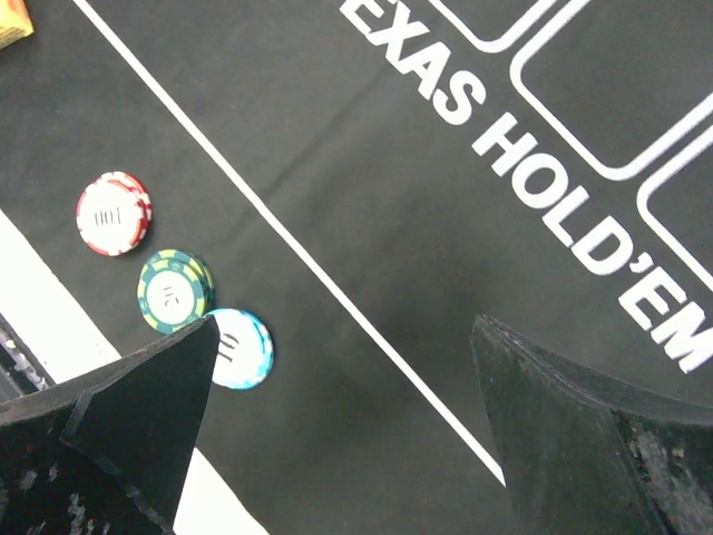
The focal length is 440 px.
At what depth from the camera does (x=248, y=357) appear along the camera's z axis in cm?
22.4

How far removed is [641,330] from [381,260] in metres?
0.120

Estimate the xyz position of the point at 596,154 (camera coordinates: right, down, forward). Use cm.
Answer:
(10.3, -5.1, 18.9)

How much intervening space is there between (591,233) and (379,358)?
0.372ft

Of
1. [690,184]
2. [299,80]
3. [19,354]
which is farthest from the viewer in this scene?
[19,354]

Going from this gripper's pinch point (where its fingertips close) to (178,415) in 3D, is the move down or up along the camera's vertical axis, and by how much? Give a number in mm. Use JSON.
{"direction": "down", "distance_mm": 20}

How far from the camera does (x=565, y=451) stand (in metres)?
0.082

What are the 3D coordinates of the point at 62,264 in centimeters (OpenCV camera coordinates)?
(-17.3, -0.4, 25.2)

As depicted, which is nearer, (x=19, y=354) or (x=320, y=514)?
(x=320, y=514)

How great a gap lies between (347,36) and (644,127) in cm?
13.9

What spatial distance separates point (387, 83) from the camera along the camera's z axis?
20.5 cm

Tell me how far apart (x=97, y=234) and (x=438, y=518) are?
0.233 m

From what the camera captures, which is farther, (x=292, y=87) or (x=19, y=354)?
(x=19, y=354)

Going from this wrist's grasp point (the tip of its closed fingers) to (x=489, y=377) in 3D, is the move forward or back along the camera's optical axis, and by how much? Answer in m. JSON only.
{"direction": "back", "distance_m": 0.019}

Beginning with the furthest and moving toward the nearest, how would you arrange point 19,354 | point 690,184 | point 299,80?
point 19,354
point 299,80
point 690,184

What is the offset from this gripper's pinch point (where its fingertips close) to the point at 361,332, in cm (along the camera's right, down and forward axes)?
(0.7, 1.1, 6.9)

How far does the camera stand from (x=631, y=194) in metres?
0.187

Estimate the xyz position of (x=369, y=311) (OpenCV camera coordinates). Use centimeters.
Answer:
(0.5, 2.0, 21.6)

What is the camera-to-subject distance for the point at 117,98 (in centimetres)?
23.5

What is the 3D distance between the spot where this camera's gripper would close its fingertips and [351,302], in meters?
0.069

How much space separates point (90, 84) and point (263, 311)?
158 mm

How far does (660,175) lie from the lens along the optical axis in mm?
185

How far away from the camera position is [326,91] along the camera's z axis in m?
0.211

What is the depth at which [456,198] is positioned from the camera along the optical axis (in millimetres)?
203

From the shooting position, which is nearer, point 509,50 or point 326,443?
point 509,50

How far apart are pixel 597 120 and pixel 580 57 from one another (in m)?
0.028

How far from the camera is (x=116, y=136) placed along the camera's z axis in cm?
23.7
